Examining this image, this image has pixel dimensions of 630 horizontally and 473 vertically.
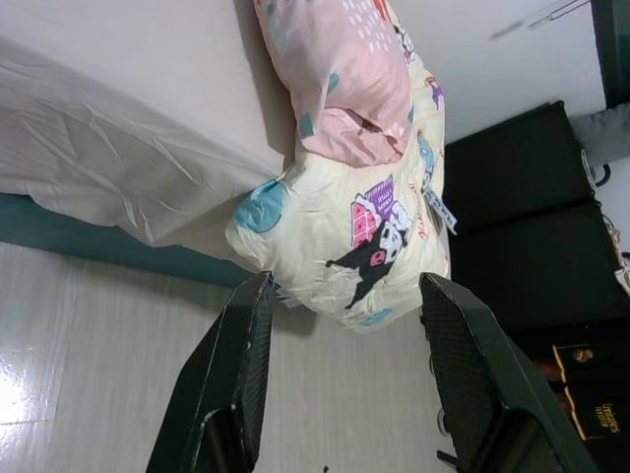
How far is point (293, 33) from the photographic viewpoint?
547mm

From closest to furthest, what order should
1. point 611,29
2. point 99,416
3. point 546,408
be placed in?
1. point 546,408
2. point 99,416
3. point 611,29

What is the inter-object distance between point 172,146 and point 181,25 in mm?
163

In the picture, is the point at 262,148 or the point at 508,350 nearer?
the point at 508,350

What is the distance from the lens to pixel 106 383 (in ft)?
2.468

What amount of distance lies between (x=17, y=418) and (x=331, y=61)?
752mm

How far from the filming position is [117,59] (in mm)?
417

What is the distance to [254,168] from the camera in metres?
0.548

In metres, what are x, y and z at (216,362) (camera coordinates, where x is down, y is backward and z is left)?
(0.025, -0.076, 0.020)

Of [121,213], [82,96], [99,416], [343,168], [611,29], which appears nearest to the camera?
[82,96]

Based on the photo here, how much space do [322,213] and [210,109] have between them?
22.7 centimetres

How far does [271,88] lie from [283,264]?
10.69 inches

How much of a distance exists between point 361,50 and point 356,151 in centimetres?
15.2

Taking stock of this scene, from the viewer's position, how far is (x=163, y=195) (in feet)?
1.776

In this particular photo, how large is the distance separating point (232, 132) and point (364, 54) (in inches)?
9.61

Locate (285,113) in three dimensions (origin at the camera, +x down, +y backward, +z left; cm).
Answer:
(-18.2, -60.9, 5.2)

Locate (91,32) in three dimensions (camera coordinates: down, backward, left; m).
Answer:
(-0.206, -0.404, 0.237)

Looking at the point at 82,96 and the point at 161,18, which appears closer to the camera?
the point at 82,96

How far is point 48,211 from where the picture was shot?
578 mm

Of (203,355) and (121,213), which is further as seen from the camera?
(121,213)

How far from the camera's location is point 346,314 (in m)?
0.887

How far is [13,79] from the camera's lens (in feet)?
1.196

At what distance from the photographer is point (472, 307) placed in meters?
0.089
